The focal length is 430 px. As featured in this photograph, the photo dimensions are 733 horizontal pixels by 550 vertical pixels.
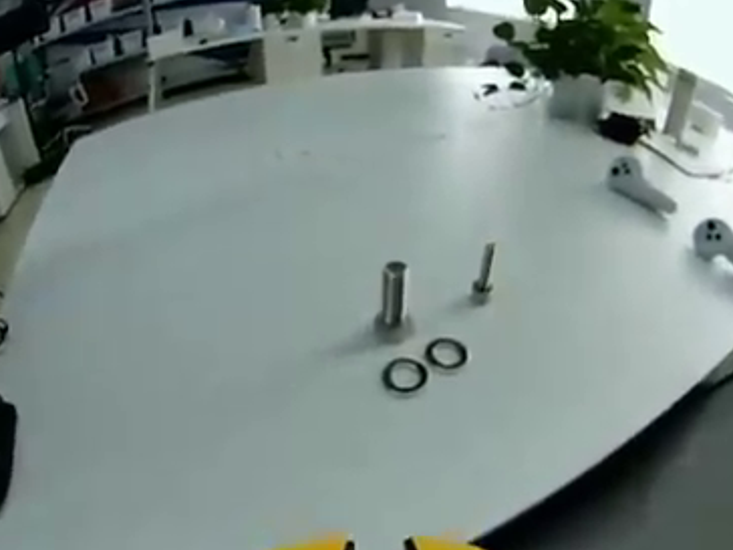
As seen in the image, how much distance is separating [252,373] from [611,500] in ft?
0.960

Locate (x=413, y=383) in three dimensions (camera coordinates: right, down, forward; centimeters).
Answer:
(3.6, 8.3, 31.7)

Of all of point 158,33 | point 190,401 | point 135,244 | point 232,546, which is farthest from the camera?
point 158,33

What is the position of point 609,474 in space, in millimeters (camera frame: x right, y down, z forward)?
(180, 139, 250)

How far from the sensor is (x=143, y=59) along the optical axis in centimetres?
423.1

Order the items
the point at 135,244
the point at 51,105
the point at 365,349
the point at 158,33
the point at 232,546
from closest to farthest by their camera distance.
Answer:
the point at 232,546 < the point at 365,349 < the point at 135,244 < the point at 51,105 < the point at 158,33

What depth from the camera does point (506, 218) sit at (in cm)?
50.9

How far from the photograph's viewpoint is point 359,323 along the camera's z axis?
0.368 meters

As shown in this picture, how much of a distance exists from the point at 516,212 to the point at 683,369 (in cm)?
28.5

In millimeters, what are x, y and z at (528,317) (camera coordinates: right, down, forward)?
(150, 36, 374)

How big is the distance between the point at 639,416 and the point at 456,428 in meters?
0.162

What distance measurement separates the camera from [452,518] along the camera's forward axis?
0.760ft

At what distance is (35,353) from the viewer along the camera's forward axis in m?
0.344

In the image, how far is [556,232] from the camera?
0.491 m

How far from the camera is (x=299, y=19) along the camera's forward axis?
116.49 inches

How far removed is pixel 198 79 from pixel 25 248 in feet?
16.897

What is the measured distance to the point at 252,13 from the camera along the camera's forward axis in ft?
9.061

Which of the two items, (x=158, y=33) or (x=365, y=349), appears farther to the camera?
(x=158, y=33)

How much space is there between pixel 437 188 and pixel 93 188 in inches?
23.37

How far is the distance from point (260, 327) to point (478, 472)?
0.718ft

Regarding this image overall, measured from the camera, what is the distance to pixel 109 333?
0.364m

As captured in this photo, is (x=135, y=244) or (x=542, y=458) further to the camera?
(x=135, y=244)

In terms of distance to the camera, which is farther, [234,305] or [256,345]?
[234,305]
